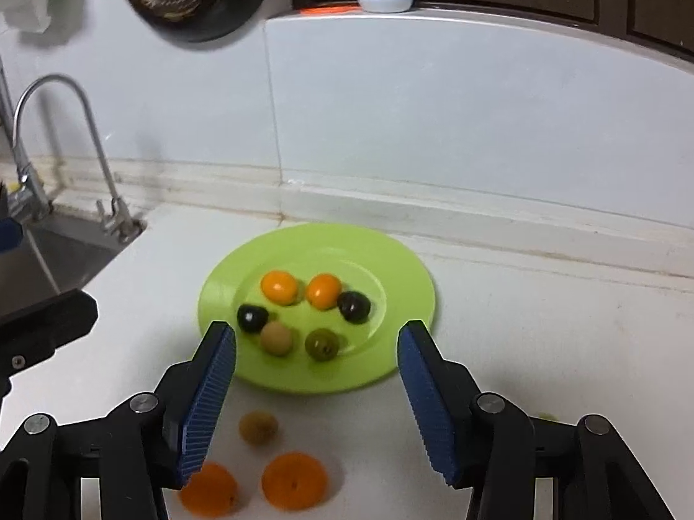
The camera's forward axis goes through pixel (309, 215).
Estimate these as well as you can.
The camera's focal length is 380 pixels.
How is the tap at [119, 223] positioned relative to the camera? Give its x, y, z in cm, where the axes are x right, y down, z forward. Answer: (-27.6, -0.4, 48.7)
